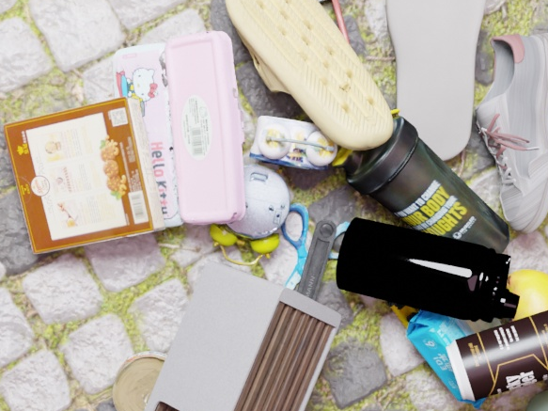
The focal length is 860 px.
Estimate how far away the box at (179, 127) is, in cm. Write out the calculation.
Edge pixels: (172, 39), (203, 225)
Physical size across the line of sight ≈ 20.4 cm
Apparent size = √((203 − 172)² + (225 − 39)²) = 189 px
Distance from the camera = focal length × physical size / apparent size = 860 × 20.4 / 189 = 92.8 cm
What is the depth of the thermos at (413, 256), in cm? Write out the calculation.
Edge pixels: (337, 256), (518, 297)
Physical size across the line of sight ≈ 20.8 cm
Apparent size = √((518 − 337)² + (297 − 256)²) = 186 px
Distance from the camera = focal length × physical size / apparent size = 860 × 20.8 / 186 = 96.2 cm
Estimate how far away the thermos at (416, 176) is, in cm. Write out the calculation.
Edge pixels: (392, 121), (509, 242)
Physical size across the line of sight ≈ 19.3 cm
Apparent size = √((509 − 392)² + (242 − 121)²) = 168 px
Distance from the camera = focal length × physical size / apparent size = 860 × 19.3 / 168 = 98.8 cm
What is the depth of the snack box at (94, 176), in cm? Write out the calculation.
Edge pixels: (18, 191), (150, 162)
Physical size across the line of sight ≈ 14.7 cm
Apparent size = √((150 − 18)² + (191 − 162)²) = 135 px
Distance from the camera = focal length × physical size / apparent size = 860 × 14.7 / 135 = 93.6 cm
